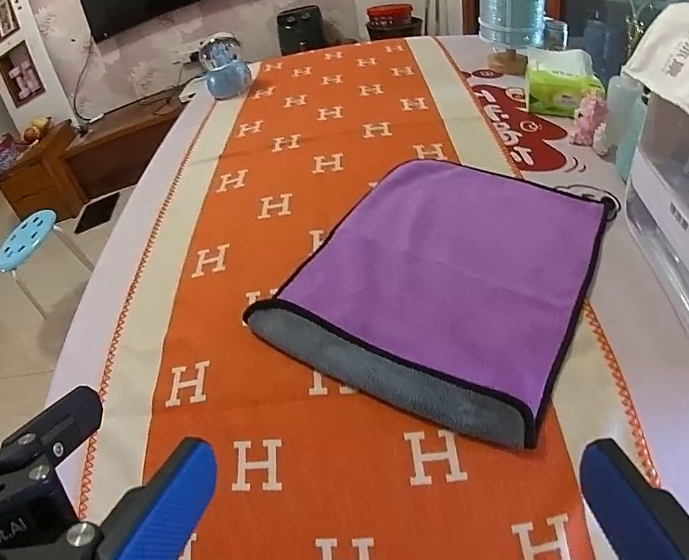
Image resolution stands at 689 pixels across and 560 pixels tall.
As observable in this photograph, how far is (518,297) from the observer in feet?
1.325

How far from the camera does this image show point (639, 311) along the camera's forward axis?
37.1 centimetres

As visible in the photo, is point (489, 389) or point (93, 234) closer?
point (489, 389)

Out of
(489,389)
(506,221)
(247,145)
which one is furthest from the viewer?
(247,145)

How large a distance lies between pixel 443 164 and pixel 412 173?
48mm

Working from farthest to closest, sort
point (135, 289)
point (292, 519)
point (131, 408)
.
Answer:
point (135, 289) > point (131, 408) > point (292, 519)

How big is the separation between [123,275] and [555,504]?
0.575 meters

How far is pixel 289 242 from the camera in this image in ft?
1.729

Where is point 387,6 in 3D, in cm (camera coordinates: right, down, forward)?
(16.4, -131.9, 179.3)

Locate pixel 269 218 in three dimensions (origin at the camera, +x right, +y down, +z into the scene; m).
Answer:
(-0.099, -0.081, 0.567)

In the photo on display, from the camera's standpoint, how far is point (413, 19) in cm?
176.3

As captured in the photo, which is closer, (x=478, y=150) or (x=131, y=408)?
(x=131, y=408)

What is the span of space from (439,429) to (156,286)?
38.6 cm

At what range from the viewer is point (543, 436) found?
311mm

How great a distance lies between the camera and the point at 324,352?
0.395 metres

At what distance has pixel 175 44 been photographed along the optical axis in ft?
6.837

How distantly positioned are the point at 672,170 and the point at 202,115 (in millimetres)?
869

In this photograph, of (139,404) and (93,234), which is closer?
(139,404)

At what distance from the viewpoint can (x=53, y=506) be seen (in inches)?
3.55

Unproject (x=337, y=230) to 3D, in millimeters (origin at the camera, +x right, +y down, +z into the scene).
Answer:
(-9, -58, 516)

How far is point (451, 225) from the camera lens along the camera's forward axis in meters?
0.487

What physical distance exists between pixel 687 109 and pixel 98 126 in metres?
2.744

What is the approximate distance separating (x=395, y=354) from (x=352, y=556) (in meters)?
0.179
